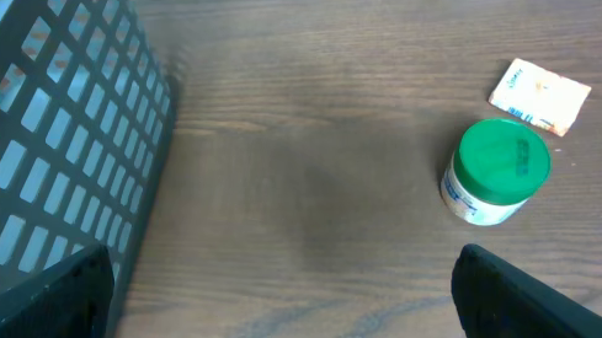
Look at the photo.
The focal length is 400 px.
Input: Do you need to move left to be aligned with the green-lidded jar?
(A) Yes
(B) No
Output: (B) No
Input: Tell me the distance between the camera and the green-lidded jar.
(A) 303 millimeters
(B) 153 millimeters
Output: (A) 303 millimeters
